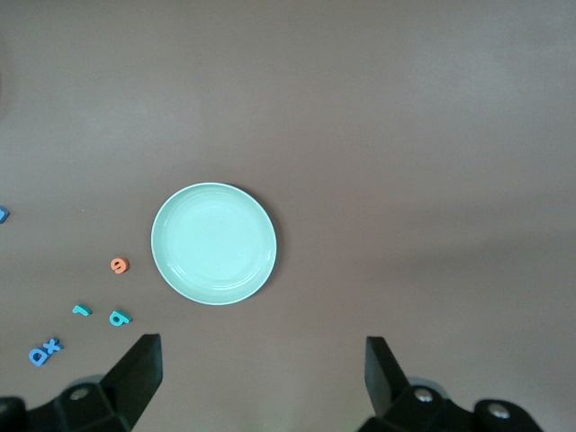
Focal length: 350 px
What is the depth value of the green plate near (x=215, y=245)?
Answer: 56.5cm
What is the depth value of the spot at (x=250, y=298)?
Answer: 58.8cm
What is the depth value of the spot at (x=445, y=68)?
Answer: 50.7cm
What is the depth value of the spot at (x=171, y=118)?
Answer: 53.7cm
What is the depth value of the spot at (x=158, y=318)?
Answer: 60.2cm
